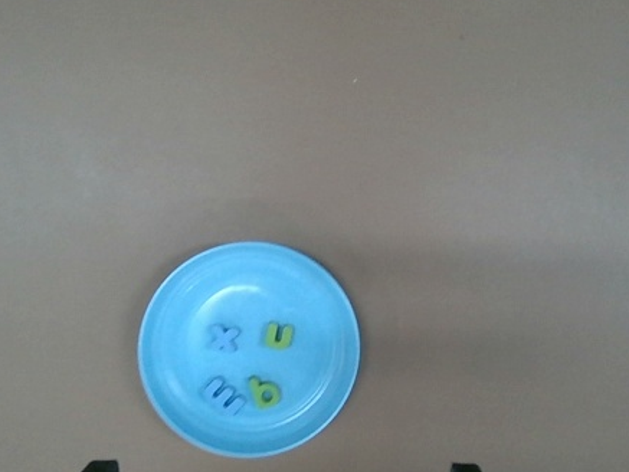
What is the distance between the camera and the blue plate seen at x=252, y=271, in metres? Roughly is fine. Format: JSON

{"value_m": 0.52}

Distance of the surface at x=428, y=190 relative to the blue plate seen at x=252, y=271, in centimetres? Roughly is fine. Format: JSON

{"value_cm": 18}

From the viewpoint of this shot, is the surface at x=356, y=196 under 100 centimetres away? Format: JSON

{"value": true}

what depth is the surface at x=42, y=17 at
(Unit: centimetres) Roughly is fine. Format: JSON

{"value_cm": 50}

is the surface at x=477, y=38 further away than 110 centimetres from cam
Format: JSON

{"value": false}

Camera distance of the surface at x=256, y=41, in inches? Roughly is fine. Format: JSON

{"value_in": 20}

